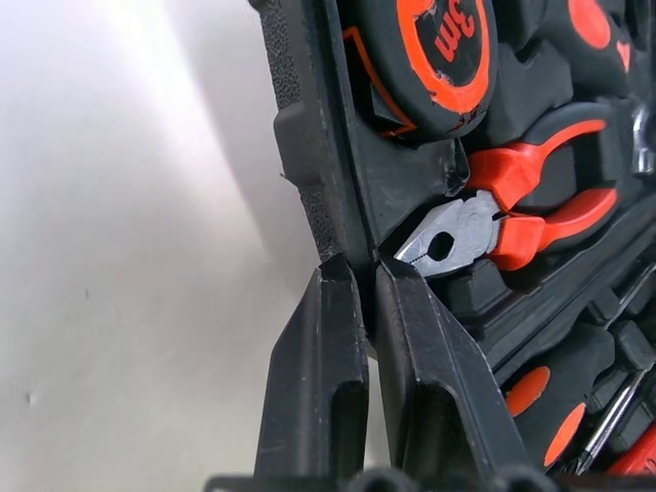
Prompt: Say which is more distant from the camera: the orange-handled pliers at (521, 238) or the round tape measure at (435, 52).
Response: The orange-handled pliers.

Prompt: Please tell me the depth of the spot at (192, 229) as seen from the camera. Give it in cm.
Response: Roughly 12.1 cm.

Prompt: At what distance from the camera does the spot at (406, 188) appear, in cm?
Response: Roughly 10.7 cm.

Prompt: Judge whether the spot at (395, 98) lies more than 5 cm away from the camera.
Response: Yes.

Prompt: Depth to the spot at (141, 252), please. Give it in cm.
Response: Roughly 11.4 cm.

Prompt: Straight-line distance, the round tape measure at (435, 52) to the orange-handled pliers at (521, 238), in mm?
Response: Roughly 64 mm.

